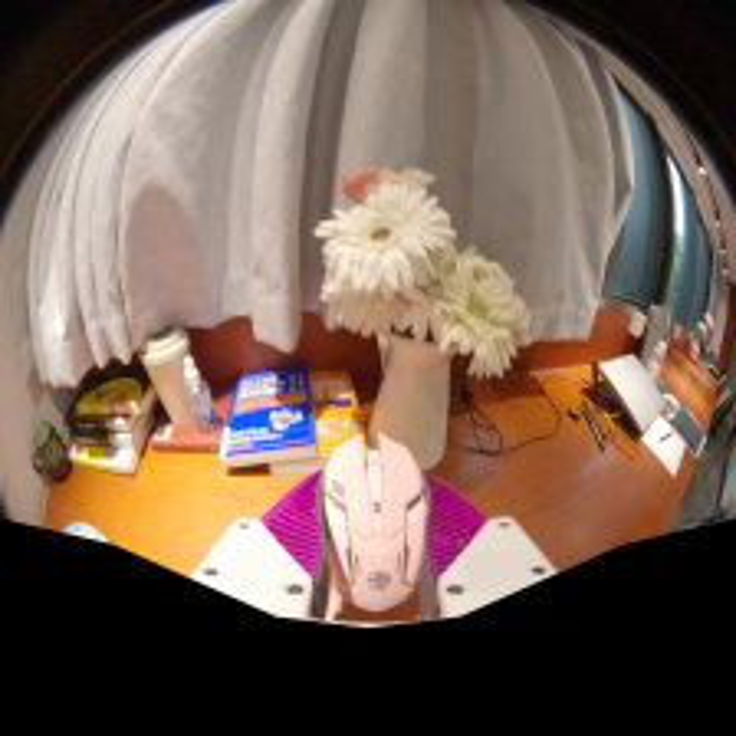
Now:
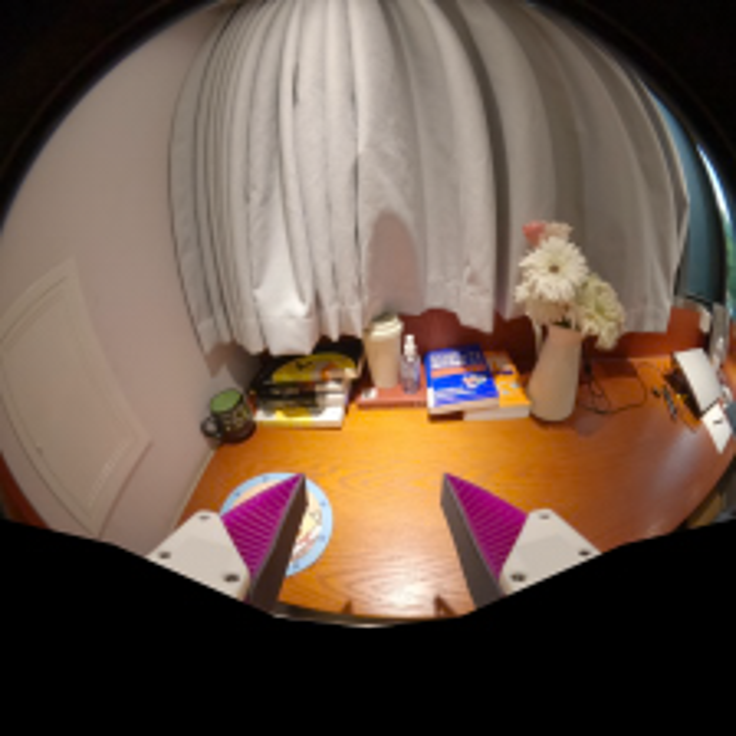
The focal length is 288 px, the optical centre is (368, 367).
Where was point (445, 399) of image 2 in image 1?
[241, 445]
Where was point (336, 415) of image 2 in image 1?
[126, 460]
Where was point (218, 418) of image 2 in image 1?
[38, 455]
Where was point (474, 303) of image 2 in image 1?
[264, 307]
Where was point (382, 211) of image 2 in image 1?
[144, 187]
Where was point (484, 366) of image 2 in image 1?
[306, 396]
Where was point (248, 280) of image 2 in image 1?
[33, 297]
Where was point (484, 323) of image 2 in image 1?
[278, 336]
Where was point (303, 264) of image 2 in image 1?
[64, 272]
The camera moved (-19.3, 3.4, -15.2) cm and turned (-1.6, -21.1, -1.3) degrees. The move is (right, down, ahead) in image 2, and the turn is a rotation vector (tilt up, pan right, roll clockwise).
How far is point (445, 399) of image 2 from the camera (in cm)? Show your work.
In image 1: (241, 445)
Lens distortion: too large to triangulate
Depth by eye ≈ 56.4 cm
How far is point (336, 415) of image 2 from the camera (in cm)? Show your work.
In image 1: (126, 460)
Lens distortion: too large to triangulate
Depth by eye ≈ 60.2 cm
